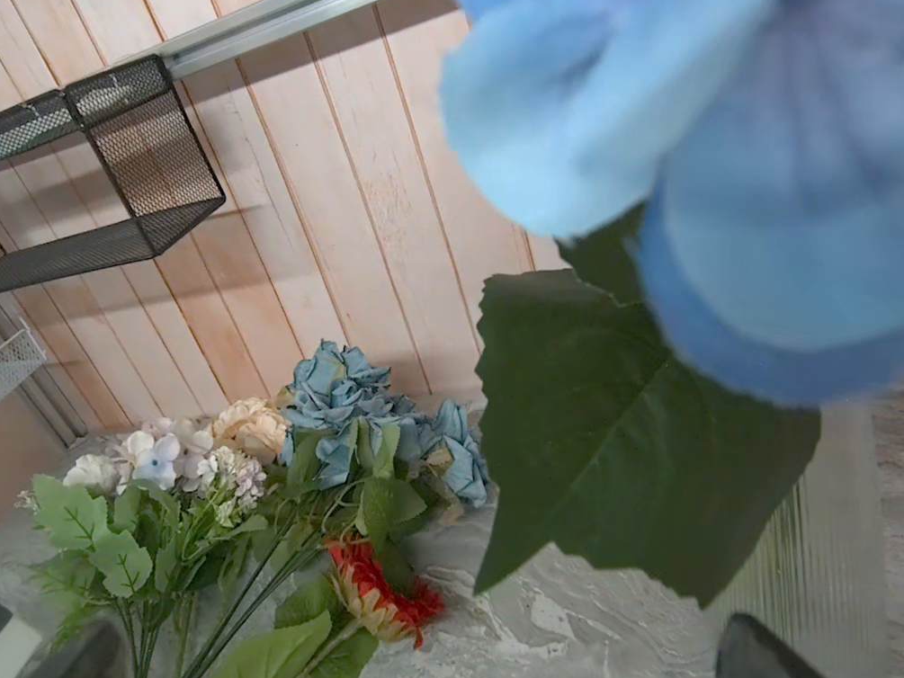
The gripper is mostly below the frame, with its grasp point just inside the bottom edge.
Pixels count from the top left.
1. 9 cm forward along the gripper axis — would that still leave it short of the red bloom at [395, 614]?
Yes.
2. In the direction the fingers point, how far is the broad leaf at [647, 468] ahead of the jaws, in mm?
44 mm.
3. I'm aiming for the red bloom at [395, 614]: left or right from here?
Left.
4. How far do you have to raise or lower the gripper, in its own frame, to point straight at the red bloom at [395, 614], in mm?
260 mm down.
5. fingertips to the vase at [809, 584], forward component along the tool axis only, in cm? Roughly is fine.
13 cm.
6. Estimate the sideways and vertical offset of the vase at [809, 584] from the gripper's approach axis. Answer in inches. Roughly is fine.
7 in right and 6 in down.
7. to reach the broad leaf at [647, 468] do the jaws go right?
Yes.
